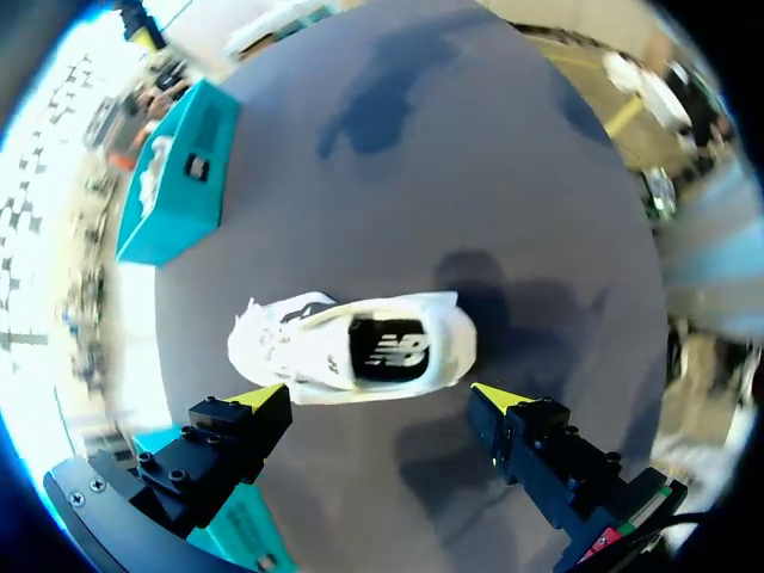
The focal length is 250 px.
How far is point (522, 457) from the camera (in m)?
0.055
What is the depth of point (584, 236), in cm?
20.6
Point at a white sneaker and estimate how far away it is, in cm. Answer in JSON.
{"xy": [401, 346], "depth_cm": 22.1}
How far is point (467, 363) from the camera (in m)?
0.154
